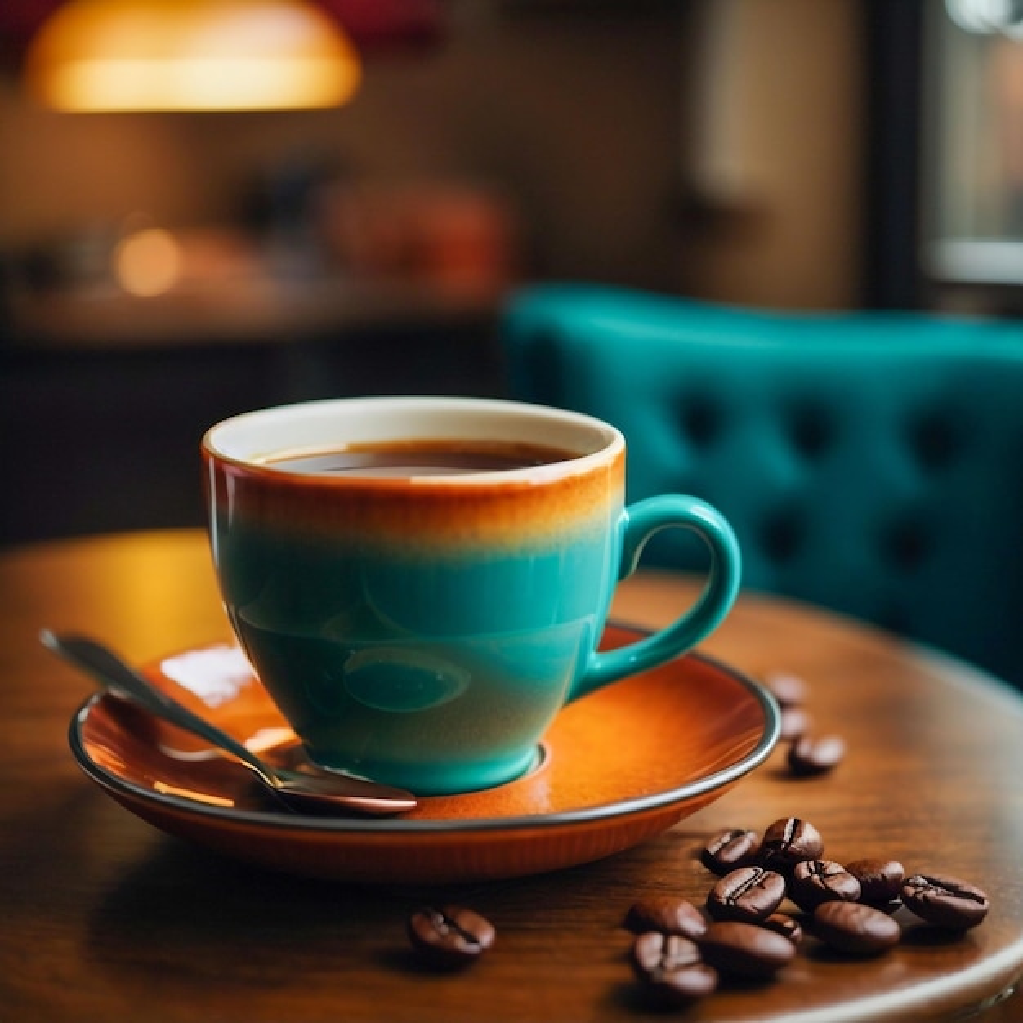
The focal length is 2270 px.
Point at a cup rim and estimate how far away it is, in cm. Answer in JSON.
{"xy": [430, 409], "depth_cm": 45.5}
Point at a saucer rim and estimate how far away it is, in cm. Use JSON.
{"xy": [451, 822], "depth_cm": 36.8}
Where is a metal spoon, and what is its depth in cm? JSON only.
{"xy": [183, 718], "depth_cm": 42.0}
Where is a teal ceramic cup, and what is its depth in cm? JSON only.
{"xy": [438, 579], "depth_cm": 39.4}
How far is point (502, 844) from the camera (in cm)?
36.9
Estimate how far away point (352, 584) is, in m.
0.394
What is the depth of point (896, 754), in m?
0.458
